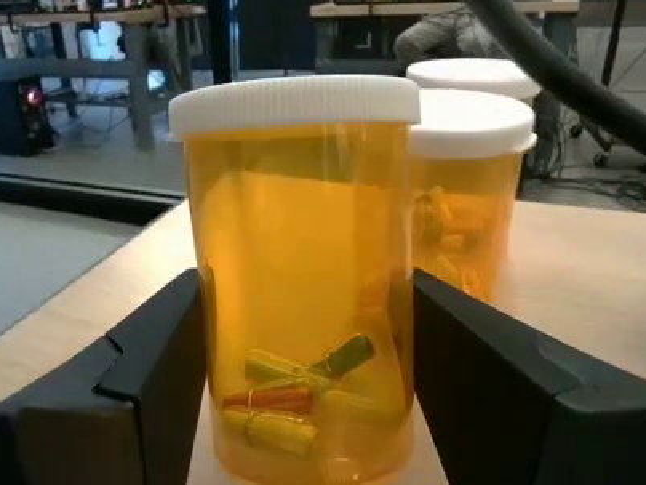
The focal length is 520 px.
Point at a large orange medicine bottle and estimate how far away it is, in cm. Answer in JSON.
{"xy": [303, 284], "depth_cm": 8.2}
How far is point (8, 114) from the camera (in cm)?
300.5
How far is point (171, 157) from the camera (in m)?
3.139
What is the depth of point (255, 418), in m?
0.086
